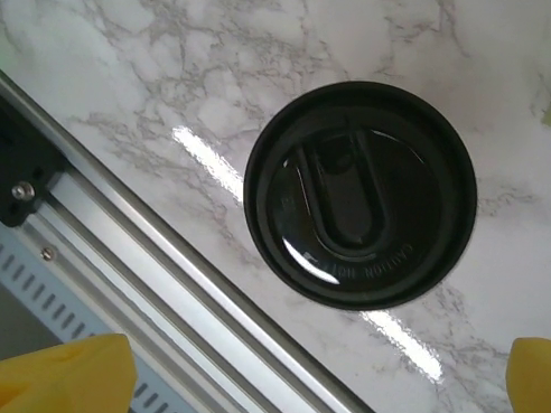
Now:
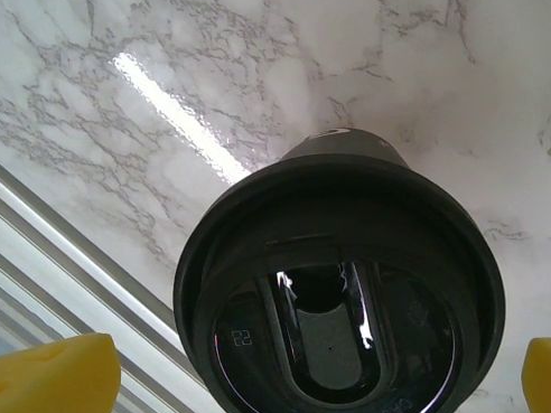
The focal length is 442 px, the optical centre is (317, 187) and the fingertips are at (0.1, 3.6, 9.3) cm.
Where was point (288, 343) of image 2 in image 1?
[319, 199]
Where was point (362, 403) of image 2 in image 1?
[375, 248]
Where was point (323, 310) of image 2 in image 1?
[340, 172]
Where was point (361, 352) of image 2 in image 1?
[369, 203]
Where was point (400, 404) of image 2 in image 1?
[403, 249]
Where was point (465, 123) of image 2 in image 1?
[467, 105]
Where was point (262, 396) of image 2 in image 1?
[304, 250]
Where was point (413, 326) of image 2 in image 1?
[403, 181]
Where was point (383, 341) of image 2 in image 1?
[384, 195]
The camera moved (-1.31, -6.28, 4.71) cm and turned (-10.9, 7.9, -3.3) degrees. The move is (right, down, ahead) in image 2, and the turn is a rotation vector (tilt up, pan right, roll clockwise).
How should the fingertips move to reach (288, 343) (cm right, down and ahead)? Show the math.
In image 1: (319, 199)
Lens distortion: small
With the camera's turn undone = (319, 199) rotated by (10.9, -7.9, 3.3) degrees = (259, 112)
Shift in y = 112 − 343 = -231 px
Pixels from centre = 112 − 187 = -75 px
Depth = (focal length × move down − pixels from centre × move ahead) / shift = (442 × (-6.28) − (-75) × 4.71) / (-231) = (-2775.76 − (-353.25)) / (-231) = -2422.51 / (-231) = 10.5 cm
Right of the camera = (x − centre x) × depth / focal length = (288 − 317) × 10.5 / 442 = -0.7 cm
Down from the camera = (y − centre y) × depth / focal length = (343 − 187) × 10.5 / 442 = 3.7 cm
From the fingertips = (right, down, depth) − fingertips = (-0.7, 3.7, 10.5) − (0.1, 3.6, 9.3) = (-0.8, 0.1, 1.2) cm
Is that point where the fingertips would close? maybe
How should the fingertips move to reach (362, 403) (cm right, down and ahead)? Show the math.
In image 1: (375, 248)
Lens distortion: small
With the camera's turn undone = (375, 248) rotated by (10.9, -7.9, 3.3) degrees = (312, 165)
Shift in y = 165 − 403 = -238 px
Pixels from centre = 165 − 187 = -22 px
Depth = (focal length × move down − pixels from centre × move ahead) / shift = (442 × (-6.28) − (-22) × 4.71) / (-238) = (-2775.76 − (-103.62)) / (-238) = -2672.14 / (-238) = 11.2 cm
Right of the camera = (x − centre x) × depth / focal length = (362 − 317) × 11.2 / 442 = 1.1 cm
Down from the camera = (y − centre y) × depth / focal length = (403 − 187) × 11.2 / 442 = 5.5 cm
From the fingertips = (right, down, depth) − fingertips = (1.1, 5.5, 11.2) − (0.1, 3.6, 9.3) = (1.0, 1.9, 1.9) cm
Is that point where the fingertips would close? no
